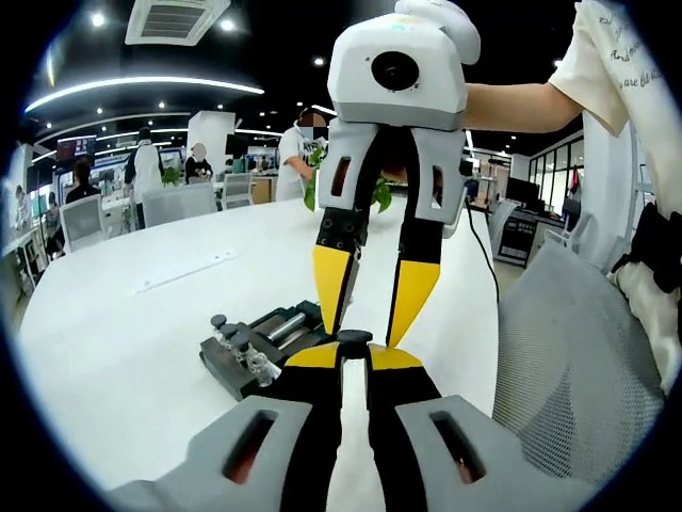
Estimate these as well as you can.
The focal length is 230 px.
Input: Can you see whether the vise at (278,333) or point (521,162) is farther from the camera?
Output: Point (521,162), by depth.
